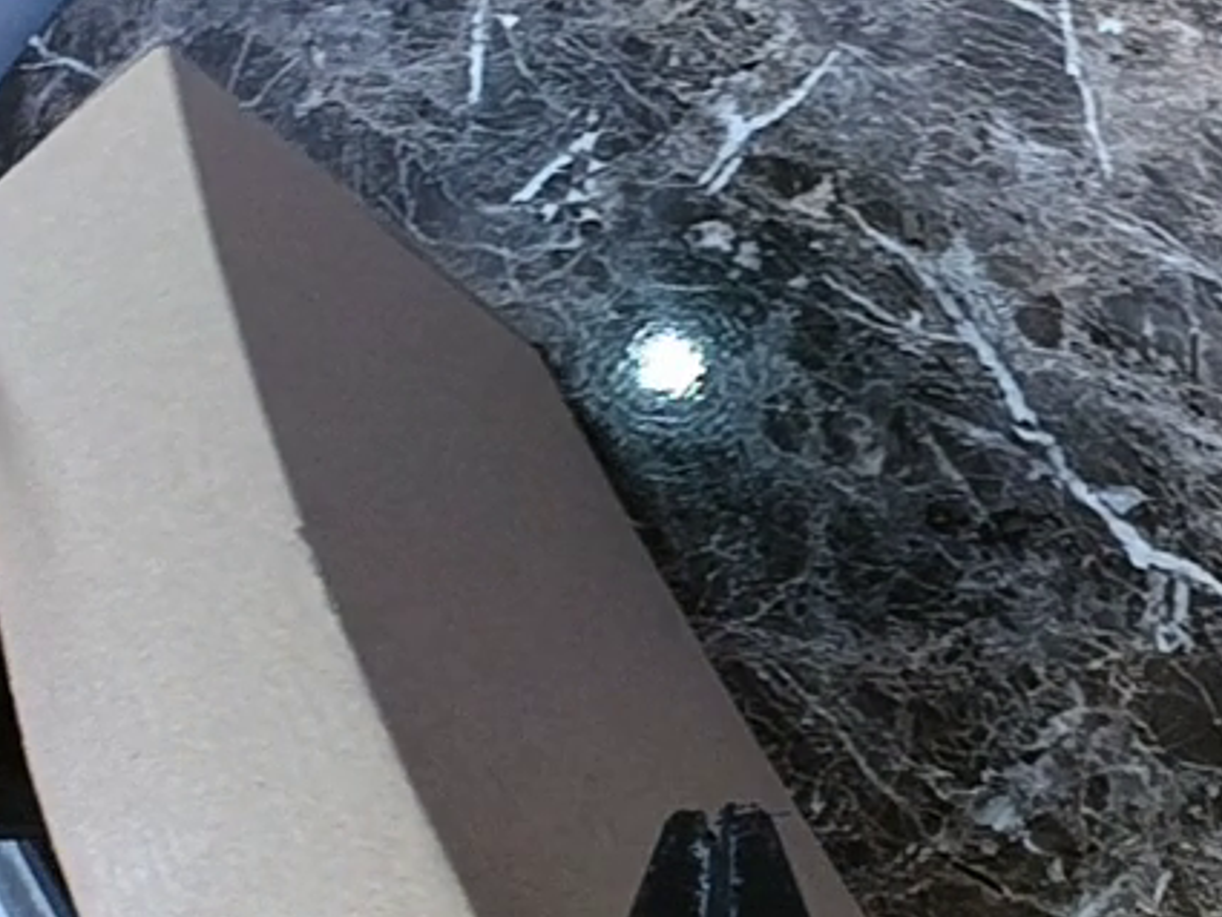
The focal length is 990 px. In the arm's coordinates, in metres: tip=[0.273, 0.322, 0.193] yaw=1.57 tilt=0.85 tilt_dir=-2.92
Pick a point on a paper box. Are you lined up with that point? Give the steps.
Paper box: pixel (314, 636)
Going straight down, the gripper lands at: (880, 764)
Error right in the image ≈ -0.053 m
Error up in the image ≈ 0.023 m
Image right, in the arm's axes = (cos(yaw), sin(yaw)) = (cos(1.57), sin(1.57)) = (0.001, 1.000)
Image up, in the arm's axes = (-sin(yaw), cos(yaw)) = (-1.000, 0.001)
Move = error right · image right + error up · image up = -0.053 · (0.001, 1.000) + 0.023 · (-1.000, 0.001) = (-0.023, -0.053) m
New position = tip + move = (0.273, 0.322) + (-0.023, -0.053) = (0.250, 0.269) m
Distance to move = √((-0.023)² + (-0.053)²) = 0.058 m
Lined up (within 0.02 m)? 0.058 ≥ 0.02, so no
